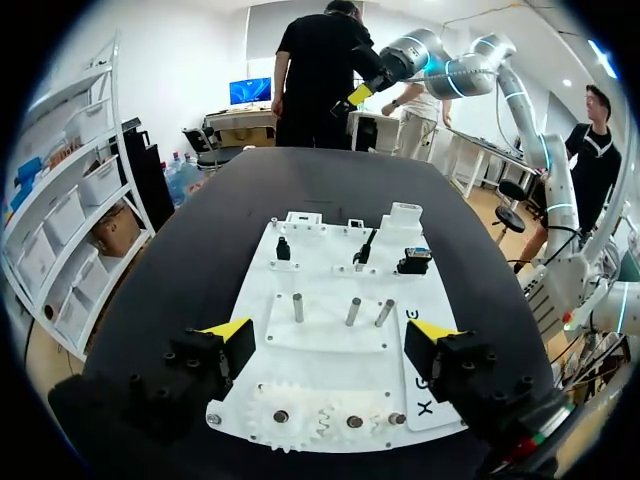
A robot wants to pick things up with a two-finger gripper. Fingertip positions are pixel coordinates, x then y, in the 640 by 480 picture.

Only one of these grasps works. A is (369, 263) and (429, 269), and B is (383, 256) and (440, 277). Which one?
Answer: B

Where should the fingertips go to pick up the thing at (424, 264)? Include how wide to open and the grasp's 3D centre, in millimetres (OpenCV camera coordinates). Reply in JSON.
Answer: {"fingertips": [[392, 268], [429, 266]], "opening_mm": 55, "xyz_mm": [104, 29, 252]}

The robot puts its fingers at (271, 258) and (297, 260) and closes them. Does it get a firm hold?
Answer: Yes

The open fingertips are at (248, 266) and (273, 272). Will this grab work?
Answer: No

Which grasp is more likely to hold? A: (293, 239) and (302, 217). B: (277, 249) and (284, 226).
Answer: A

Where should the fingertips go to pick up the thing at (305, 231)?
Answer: [[279, 221], [333, 231]]

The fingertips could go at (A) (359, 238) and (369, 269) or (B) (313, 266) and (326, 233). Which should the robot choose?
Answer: A

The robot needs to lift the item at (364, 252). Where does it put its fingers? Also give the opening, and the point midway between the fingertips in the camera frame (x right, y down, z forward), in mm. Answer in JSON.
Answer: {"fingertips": [[359, 269], [367, 237]], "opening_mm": 57, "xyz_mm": [39, 9, 239]}

